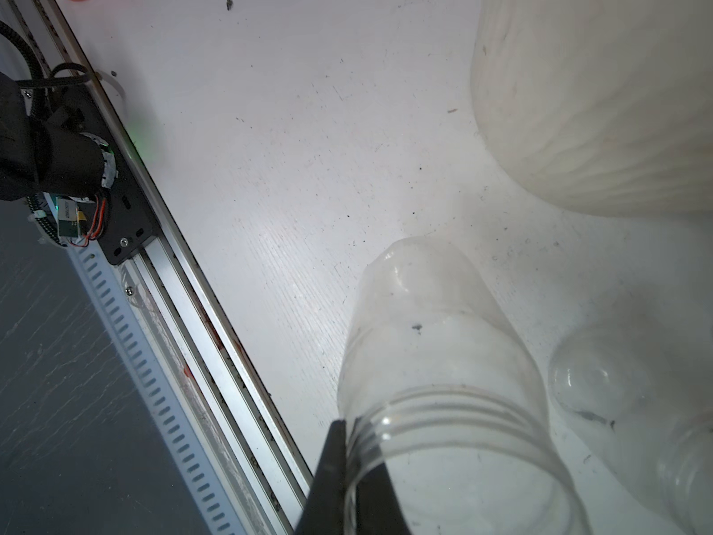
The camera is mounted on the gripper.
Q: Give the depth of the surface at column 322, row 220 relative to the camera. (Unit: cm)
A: I'd estimate 29.0 centimeters.
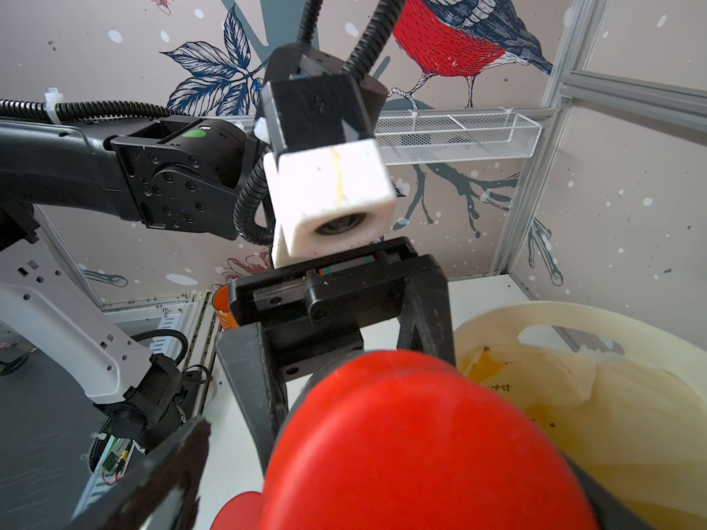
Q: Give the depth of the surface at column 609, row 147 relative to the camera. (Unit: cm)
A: I'd estimate 52.4 centimeters.
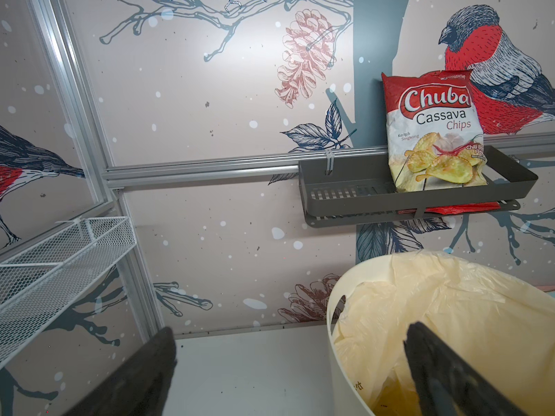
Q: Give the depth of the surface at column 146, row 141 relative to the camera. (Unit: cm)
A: I'd estimate 49.8 centimeters.
